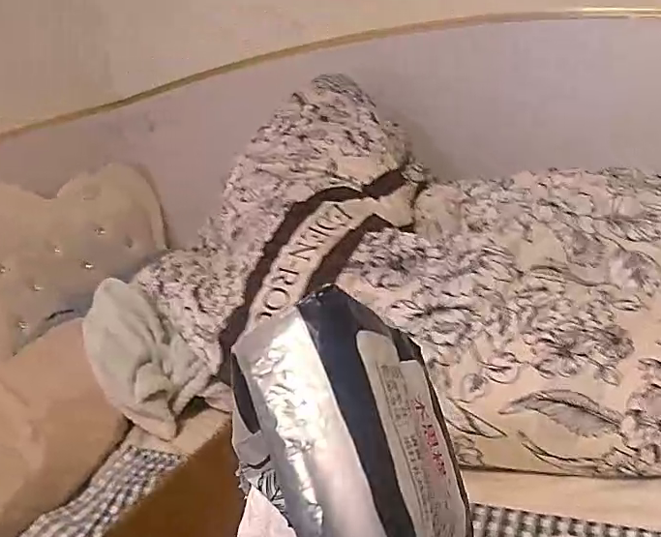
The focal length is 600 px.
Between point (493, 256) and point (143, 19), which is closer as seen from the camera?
point (493, 256)

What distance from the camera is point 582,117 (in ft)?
3.95

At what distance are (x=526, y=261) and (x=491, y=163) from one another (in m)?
0.66

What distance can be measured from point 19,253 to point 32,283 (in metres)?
0.09

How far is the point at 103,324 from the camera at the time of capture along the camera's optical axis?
0.98 metres

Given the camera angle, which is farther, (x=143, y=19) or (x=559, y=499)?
(x=143, y=19)

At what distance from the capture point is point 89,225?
1.72m

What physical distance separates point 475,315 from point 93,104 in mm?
1636

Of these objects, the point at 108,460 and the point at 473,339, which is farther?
the point at 108,460

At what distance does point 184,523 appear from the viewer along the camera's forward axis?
0.53 metres

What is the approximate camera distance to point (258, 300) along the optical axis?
31.08 inches

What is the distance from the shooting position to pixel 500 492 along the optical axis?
2.028 feet

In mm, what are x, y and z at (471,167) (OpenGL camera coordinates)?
(321, 246, -1374)

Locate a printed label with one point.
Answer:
(417, 458)

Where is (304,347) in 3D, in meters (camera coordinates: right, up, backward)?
(-0.004, -0.011, -0.086)

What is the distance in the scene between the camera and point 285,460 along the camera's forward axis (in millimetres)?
78

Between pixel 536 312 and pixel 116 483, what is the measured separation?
617 mm

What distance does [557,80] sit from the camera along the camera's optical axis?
120.8 centimetres
